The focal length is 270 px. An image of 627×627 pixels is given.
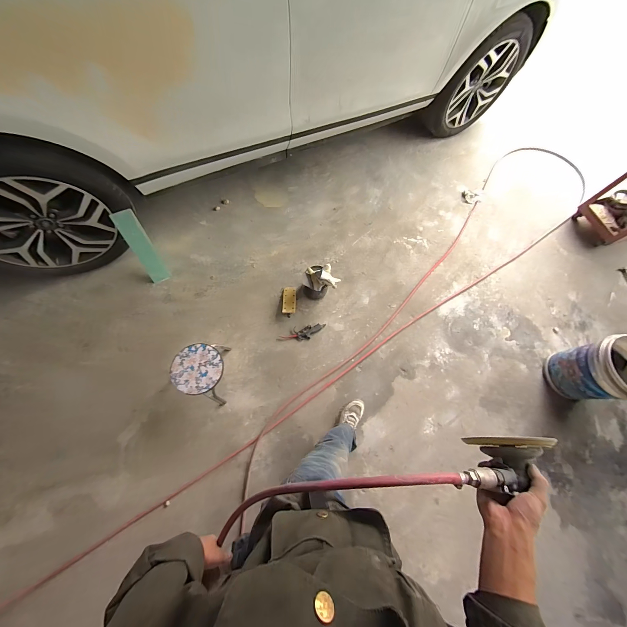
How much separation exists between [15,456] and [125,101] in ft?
5.38

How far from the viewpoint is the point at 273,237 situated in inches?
66.35

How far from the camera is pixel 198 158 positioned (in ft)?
4.53

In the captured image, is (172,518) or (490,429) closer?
(172,518)

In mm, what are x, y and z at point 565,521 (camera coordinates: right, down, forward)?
(1181, 973, 1248)

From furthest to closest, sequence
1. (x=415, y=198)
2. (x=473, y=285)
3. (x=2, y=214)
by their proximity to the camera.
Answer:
1. (x=415, y=198)
2. (x=473, y=285)
3. (x=2, y=214)

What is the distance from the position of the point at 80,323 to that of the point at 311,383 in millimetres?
1341

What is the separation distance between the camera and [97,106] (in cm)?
98.5

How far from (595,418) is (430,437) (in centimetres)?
93.9

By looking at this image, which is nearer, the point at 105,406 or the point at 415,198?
the point at 105,406

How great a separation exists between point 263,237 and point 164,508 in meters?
1.47

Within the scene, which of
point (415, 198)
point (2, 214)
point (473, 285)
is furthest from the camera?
point (415, 198)

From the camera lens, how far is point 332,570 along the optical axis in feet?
0.77

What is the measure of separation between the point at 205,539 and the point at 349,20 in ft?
7.04

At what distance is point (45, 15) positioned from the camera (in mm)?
771

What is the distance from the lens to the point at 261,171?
1.78 metres

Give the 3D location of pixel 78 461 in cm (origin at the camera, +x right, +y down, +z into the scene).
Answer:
(-109.4, 68.8, 124.0)

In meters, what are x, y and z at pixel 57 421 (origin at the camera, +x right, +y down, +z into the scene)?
(-1.250, 0.530, 1.304)

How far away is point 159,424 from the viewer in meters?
1.30

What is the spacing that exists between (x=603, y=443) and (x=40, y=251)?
3.05 m

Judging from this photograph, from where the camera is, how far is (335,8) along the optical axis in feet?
4.27

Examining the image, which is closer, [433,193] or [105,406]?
[105,406]

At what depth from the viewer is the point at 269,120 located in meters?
1.34
